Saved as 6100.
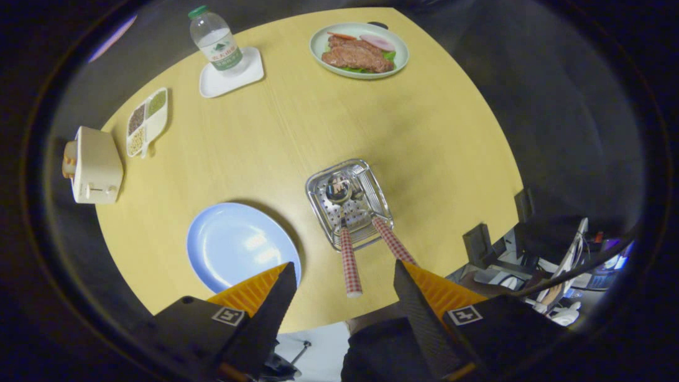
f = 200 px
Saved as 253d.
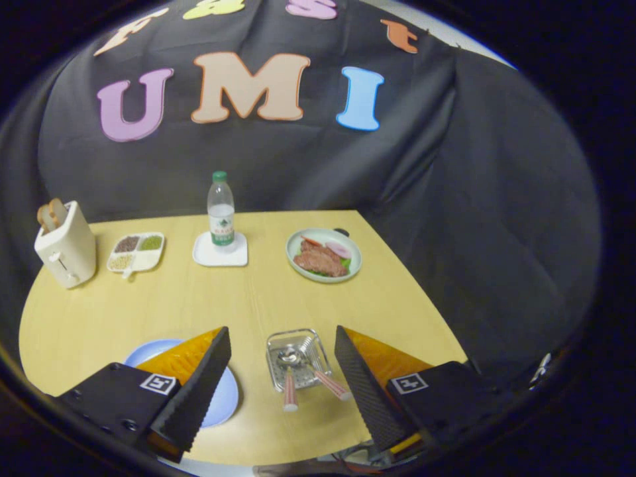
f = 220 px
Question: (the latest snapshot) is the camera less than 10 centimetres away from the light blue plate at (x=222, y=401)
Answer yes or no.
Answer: no

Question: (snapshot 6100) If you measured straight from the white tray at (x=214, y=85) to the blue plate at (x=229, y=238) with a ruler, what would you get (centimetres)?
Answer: 34 centimetres

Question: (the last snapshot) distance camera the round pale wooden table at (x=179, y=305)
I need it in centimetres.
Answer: 36 centimetres

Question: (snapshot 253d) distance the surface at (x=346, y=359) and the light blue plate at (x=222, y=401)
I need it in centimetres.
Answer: 27 centimetres

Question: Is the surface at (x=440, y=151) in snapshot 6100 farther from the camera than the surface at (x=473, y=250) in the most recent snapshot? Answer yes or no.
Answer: no

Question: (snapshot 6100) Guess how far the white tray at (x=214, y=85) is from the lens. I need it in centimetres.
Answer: 30 centimetres

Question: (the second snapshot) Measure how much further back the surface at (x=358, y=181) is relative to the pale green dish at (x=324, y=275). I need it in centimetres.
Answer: 31 centimetres

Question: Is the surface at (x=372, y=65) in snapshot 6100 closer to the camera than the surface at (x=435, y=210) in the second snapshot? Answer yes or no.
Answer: yes

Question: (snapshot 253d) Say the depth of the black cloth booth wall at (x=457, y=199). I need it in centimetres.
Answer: 78 centimetres

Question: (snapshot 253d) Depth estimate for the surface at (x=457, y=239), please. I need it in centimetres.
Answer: 80 centimetres

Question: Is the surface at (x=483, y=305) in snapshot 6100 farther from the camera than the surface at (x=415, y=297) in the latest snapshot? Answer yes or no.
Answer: no

